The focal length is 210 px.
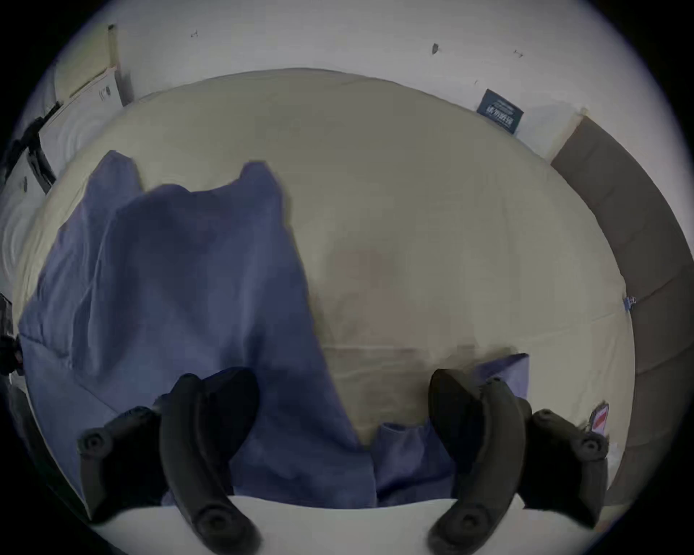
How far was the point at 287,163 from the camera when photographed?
6.23 inches

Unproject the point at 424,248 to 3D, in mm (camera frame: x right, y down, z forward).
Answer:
(55, -21, 139)

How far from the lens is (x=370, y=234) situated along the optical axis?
13.6 cm

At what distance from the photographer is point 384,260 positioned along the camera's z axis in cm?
13.2

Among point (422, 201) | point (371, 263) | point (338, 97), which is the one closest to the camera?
point (371, 263)

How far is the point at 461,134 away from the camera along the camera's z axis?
0.27m

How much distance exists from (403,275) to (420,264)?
1.6cm

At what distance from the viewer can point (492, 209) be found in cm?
17.5

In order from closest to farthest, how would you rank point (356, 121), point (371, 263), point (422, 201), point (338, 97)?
point (371, 263) → point (422, 201) → point (356, 121) → point (338, 97)

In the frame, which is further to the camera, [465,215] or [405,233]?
[465,215]

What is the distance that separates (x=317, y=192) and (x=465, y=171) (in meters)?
0.19

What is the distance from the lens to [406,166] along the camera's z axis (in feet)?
0.59

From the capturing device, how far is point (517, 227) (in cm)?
17.2

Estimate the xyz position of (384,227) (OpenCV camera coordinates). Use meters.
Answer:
(0.026, -0.035, 0.140)

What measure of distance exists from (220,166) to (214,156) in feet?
0.09

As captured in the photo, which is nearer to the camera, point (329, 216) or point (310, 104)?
point (329, 216)

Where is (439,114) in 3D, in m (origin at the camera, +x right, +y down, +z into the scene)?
(0.199, -0.349, 0.318)

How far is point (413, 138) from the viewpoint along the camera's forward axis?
0.22m

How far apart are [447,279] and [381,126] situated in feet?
0.73

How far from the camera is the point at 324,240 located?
0.423 ft

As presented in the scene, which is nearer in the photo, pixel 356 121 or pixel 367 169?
pixel 367 169

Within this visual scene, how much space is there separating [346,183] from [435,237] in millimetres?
82

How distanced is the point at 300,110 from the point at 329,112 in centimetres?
4.1
